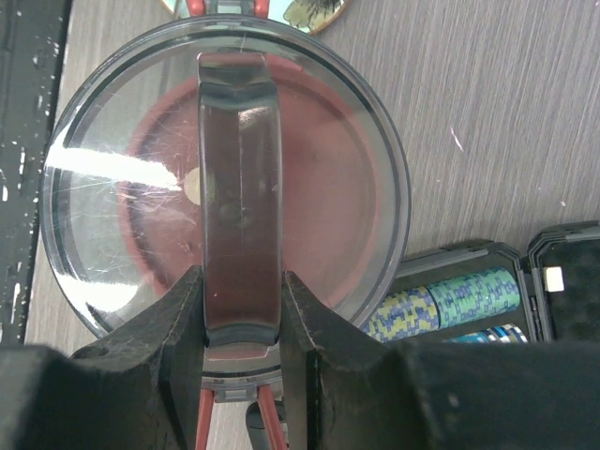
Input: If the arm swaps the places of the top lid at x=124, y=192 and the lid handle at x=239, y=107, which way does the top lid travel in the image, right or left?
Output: Right.
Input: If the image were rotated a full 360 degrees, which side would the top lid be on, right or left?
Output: Left.
